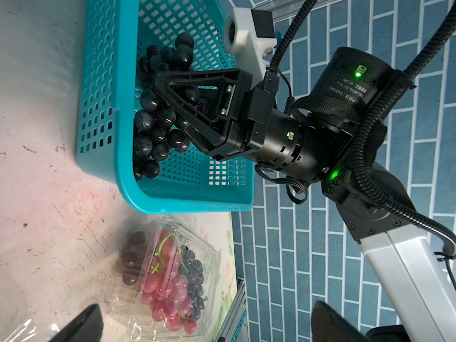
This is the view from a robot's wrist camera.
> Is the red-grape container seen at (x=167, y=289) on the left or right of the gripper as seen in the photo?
Left
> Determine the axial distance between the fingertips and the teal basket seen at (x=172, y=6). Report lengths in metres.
Approx. 0.276 meters
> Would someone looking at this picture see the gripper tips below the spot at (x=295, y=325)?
No
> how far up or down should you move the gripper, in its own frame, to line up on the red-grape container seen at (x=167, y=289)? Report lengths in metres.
0.124 meters down
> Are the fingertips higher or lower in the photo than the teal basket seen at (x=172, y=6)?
Lower
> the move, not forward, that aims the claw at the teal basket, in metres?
0.044 meters left and 0.154 meters up
